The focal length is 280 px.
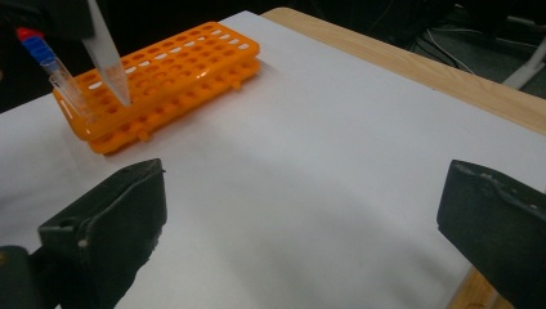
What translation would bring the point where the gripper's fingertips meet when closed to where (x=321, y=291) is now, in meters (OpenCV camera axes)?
(0.028, 0.097, 0.098)

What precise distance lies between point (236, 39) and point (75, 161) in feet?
0.84

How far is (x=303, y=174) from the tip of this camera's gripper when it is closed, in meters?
0.17

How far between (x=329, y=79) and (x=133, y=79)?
0.843 ft

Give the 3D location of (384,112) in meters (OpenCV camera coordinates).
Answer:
(0.134, -0.050, 0.334)

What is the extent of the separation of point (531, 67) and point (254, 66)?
1.53m

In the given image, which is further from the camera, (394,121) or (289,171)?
(394,121)

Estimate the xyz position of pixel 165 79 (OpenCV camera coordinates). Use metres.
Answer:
(-0.129, -0.091, 0.337)

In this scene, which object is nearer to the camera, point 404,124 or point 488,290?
point 488,290

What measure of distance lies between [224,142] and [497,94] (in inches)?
14.27

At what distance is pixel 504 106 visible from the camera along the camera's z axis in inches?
13.88

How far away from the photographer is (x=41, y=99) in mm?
417

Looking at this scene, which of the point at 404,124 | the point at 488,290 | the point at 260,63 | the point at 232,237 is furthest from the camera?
the point at 260,63

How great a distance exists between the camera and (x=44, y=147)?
13.58 inches

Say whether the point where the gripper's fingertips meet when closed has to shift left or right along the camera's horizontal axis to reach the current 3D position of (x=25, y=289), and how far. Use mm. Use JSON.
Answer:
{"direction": "left", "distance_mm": 51}

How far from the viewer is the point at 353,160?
0.29 metres

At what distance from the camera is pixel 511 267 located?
6.6 centimetres

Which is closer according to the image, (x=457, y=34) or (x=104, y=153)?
(x=104, y=153)

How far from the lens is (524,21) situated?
1.59 metres

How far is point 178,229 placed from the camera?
255mm

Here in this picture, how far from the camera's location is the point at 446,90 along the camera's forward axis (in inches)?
15.07

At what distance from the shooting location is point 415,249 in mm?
225

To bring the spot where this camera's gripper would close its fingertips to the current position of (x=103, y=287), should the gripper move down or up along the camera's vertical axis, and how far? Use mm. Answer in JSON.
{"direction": "down", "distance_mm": 22}

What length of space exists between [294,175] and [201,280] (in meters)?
0.13

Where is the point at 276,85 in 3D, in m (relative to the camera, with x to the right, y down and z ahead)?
(0.005, -0.095, 0.389)

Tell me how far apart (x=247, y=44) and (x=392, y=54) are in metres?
0.24

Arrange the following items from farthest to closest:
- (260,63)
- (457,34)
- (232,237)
(457,34) > (260,63) > (232,237)
